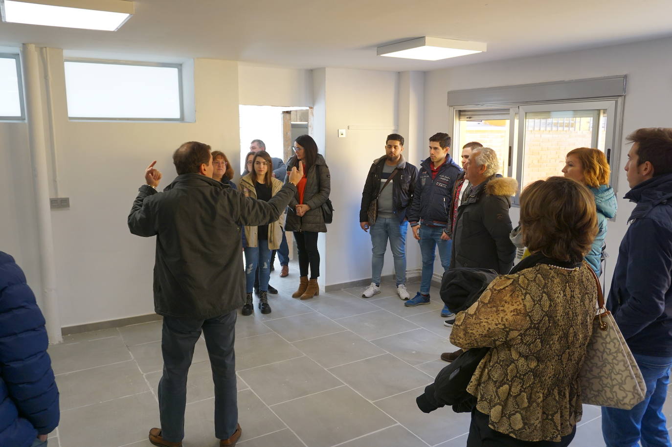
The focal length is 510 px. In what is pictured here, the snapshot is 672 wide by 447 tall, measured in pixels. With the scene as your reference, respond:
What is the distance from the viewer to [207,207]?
2383mm

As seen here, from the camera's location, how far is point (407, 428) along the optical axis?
2.90 meters

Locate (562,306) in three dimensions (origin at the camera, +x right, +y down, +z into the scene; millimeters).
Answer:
(626, 230, 1425)

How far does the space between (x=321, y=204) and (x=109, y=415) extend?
8.88 feet

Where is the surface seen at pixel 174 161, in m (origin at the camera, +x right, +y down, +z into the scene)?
(-0.77, -0.30, 2.44)

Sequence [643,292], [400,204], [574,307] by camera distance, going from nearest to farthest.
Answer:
[574,307] → [643,292] → [400,204]

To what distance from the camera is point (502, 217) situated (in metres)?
3.09

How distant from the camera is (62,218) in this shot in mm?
4223

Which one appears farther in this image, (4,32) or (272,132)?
(272,132)

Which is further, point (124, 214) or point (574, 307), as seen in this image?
point (124, 214)

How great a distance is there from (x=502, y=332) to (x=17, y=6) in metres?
2.86

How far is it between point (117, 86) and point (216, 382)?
3.17 m

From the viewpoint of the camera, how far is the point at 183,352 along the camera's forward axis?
2475 millimetres

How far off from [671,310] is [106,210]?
13.4 feet

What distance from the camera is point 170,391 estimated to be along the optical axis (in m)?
2.52

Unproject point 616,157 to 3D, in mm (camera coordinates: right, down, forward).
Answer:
(2151, -509, 3953)

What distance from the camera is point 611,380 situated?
1532 millimetres

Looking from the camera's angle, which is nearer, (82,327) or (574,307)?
(574,307)

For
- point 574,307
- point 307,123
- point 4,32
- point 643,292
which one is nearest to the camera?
point 574,307

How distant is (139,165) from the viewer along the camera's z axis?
4.48 meters

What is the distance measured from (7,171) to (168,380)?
2.56 meters

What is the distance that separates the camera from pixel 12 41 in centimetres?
376

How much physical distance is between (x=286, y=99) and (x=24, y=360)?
4333mm
